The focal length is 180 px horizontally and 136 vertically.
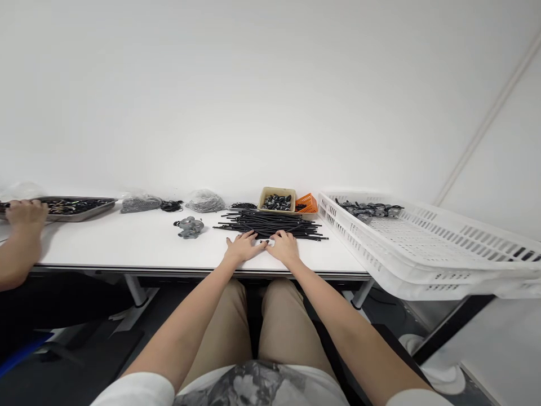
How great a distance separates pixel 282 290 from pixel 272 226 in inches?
11.69

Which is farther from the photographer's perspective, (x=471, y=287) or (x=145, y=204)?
(x=145, y=204)

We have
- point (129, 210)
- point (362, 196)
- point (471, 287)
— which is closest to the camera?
point (471, 287)

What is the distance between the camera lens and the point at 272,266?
456 mm

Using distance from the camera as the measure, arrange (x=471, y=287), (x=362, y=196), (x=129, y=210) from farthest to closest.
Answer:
1. (x=362, y=196)
2. (x=129, y=210)
3. (x=471, y=287)

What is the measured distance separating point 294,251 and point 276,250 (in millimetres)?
51

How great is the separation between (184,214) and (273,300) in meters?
0.544

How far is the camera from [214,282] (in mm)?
334

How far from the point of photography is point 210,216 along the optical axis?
0.749 m

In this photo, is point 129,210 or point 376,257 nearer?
point 376,257

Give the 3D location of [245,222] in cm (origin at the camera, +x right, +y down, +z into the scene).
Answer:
(-9.2, 9.7, 66.2)

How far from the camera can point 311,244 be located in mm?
603

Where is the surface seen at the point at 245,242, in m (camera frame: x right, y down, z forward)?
(-0.070, 0.148, 0.510)

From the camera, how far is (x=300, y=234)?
0.635m

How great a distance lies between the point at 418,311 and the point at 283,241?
4.085ft

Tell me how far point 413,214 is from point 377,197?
0.595ft

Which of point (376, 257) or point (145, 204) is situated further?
point (145, 204)

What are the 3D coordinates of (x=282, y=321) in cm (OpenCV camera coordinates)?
(3.6, 45.1, 51.6)

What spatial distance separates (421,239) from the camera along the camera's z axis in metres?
0.672

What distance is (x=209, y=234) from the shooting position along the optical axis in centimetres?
61.1

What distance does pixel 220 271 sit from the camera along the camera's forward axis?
0.380 m

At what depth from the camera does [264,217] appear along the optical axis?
0.688 meters

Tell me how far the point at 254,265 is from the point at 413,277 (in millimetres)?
350
